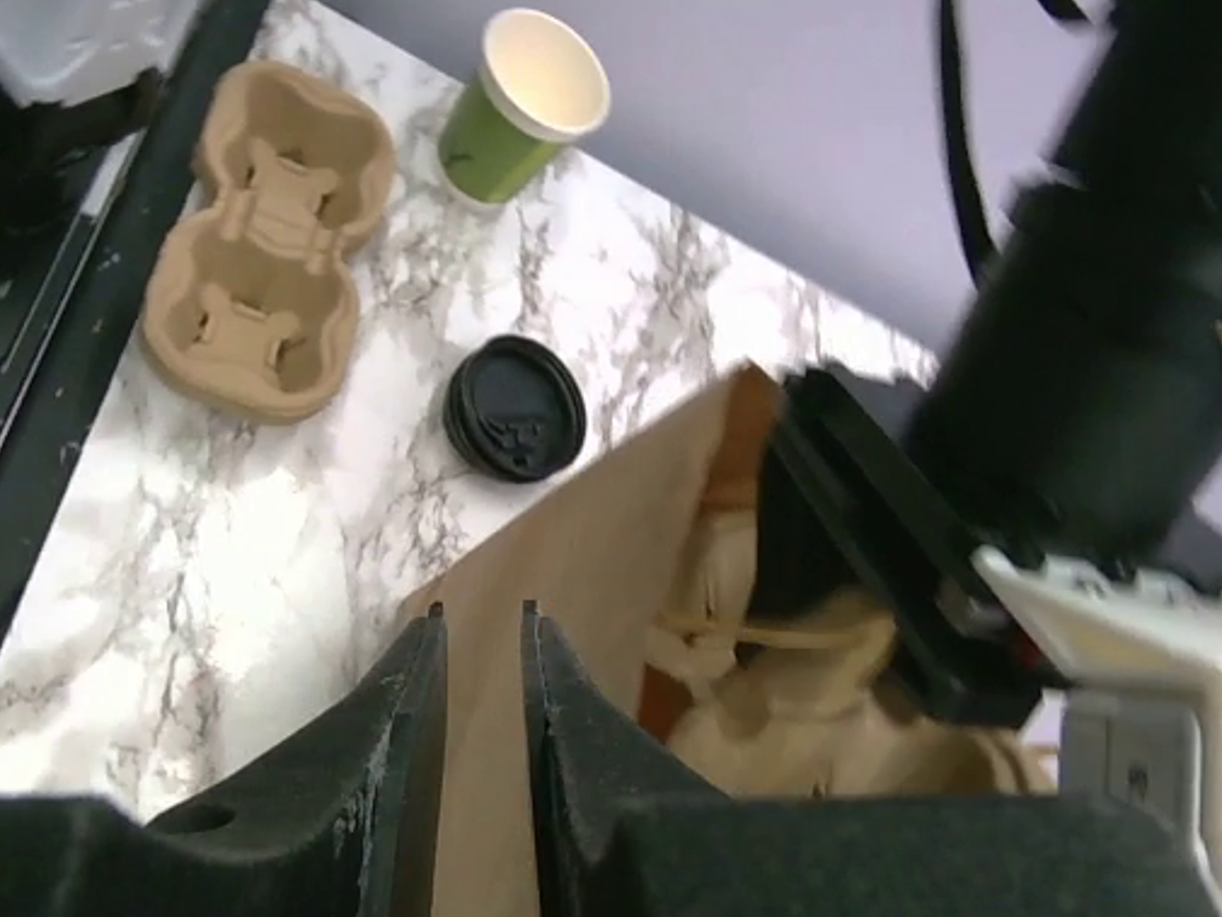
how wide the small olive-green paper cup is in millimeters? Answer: 82 mm
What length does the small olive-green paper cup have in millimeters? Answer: 120 mm
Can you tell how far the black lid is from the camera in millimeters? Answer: 602 mm
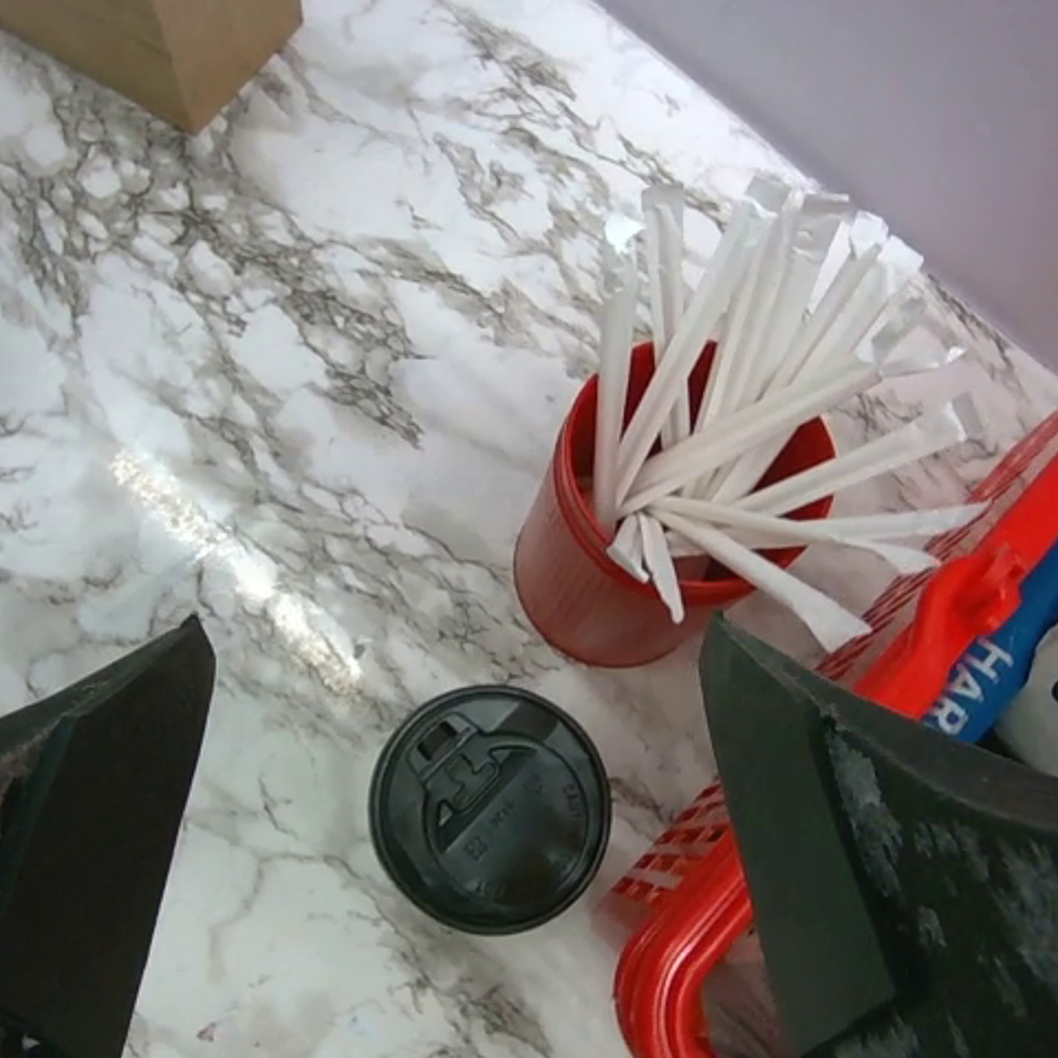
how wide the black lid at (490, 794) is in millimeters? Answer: 88 mm
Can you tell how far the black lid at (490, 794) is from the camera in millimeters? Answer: 315 mm
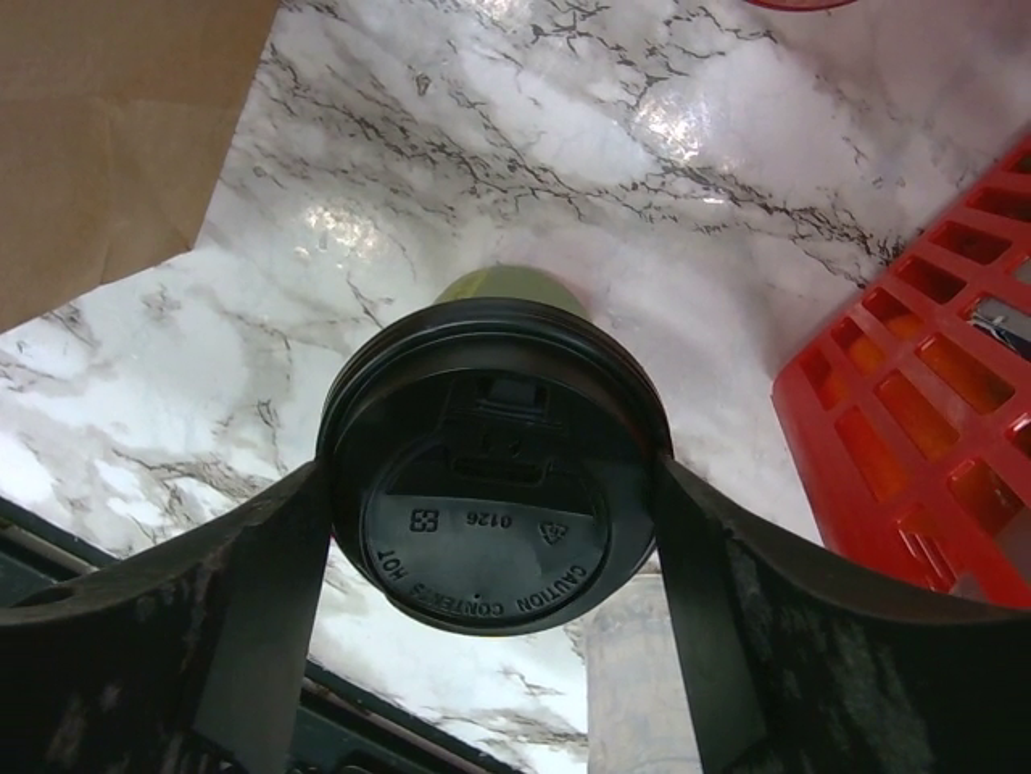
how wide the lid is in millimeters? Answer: 75 mm
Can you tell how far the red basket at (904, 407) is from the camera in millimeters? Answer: 167 mm
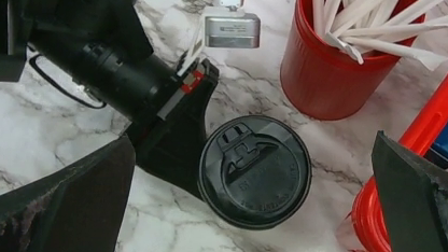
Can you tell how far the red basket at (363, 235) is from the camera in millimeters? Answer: 202 mm
